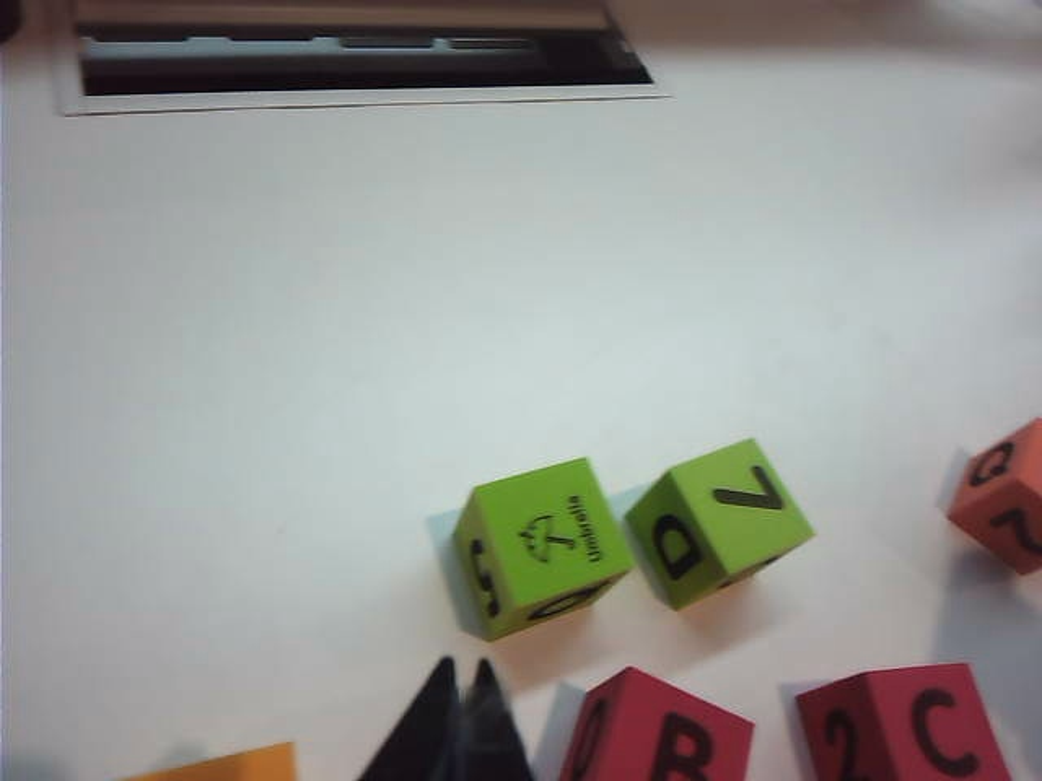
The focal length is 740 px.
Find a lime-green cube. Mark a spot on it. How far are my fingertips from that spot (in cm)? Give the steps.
Where the fingertips would meet: at (462, 688), depth ~ 9.5 cm
Lime-green cube: at (541, 544), depth ~ 28.4 cm
Forward = object depth - fingertip depth = 28.4 - 9.5 = 18.9 cm
Right of the fingertips ~ 1.2 cm
Down from the fingertips ~ 2.1 cm
Straight-line distance = sqrt(forward**2 + right**2 + down**2) = sqrt(18.9**2 + 1.2**2 + 2.1**2) = 19.1 cm
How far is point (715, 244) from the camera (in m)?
0.479
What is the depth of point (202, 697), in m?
0.272
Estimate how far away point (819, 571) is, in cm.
36.9
